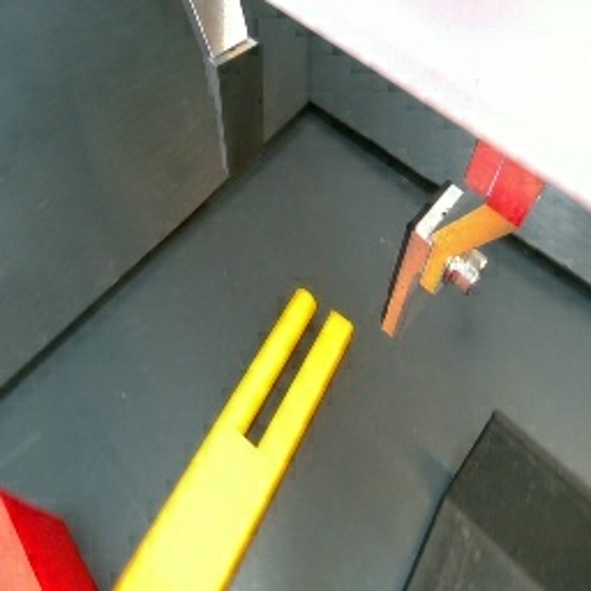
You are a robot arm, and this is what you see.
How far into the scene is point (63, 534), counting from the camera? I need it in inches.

~6.5 in

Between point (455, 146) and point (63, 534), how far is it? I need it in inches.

~11.7 in

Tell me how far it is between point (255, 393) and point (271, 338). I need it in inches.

~1.0 in

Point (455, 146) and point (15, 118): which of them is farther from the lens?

Point (455, 146)

